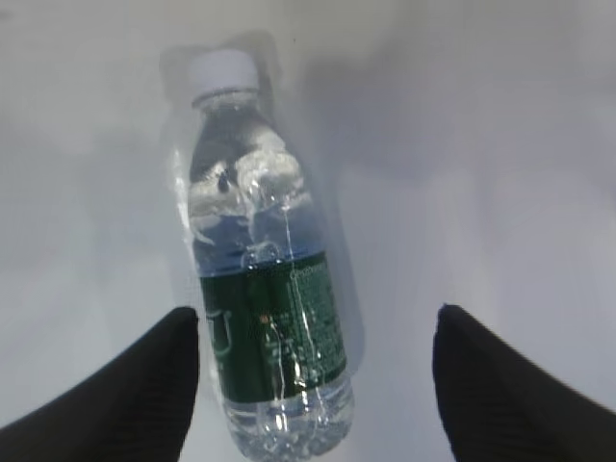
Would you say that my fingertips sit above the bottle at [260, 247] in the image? no
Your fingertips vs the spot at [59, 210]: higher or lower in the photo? lower
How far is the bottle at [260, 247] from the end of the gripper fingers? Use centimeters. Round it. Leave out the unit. 9
